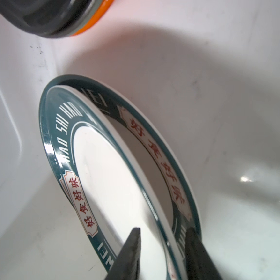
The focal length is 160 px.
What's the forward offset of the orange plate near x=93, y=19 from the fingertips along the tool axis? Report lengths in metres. ~0.028 metres
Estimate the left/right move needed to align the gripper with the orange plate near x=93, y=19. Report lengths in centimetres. 3.0 centimetres to the left
